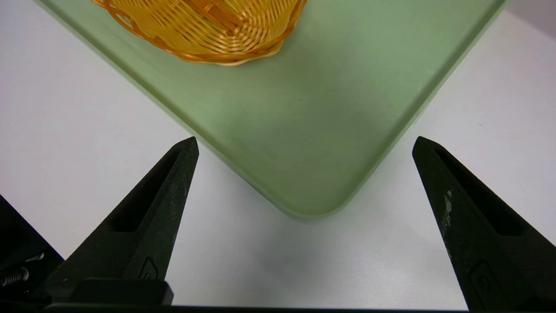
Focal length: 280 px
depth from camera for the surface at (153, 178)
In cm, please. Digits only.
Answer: 9.3
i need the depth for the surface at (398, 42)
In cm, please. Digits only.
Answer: 21.8
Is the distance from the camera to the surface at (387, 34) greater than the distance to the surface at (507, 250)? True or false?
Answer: True.
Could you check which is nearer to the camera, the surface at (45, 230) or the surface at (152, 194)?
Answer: surface at (152, 194)
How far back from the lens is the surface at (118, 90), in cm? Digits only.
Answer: 23.3
